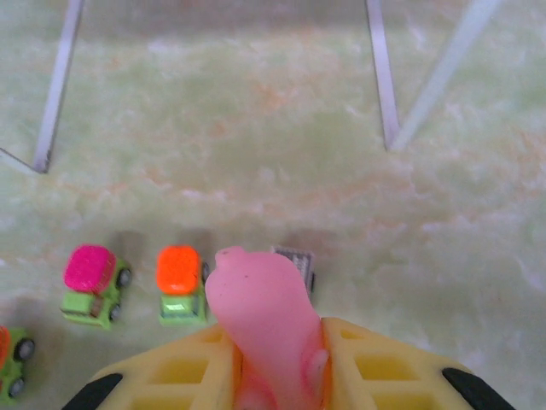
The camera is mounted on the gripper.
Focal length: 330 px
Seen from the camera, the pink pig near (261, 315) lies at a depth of 3 in.
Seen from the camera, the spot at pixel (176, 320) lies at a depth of 8 in.
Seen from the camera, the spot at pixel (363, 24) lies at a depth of 12 in.
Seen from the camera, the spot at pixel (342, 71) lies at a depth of 11 in.
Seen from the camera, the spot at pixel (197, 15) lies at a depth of 12 in.
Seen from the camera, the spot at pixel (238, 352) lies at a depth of 3 in.
